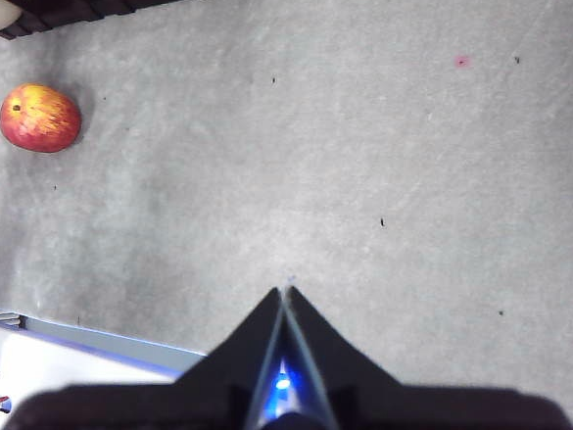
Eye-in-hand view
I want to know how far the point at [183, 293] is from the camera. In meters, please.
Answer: Roughly 0.427 meters
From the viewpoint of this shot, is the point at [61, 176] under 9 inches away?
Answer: No
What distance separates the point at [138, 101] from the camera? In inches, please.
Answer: Roughly 18.7 inches
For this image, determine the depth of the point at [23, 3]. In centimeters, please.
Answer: Roughly 51.1 centimeters
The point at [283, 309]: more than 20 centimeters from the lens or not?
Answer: No
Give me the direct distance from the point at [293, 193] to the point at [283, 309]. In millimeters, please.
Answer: Roughly 277 millimeters
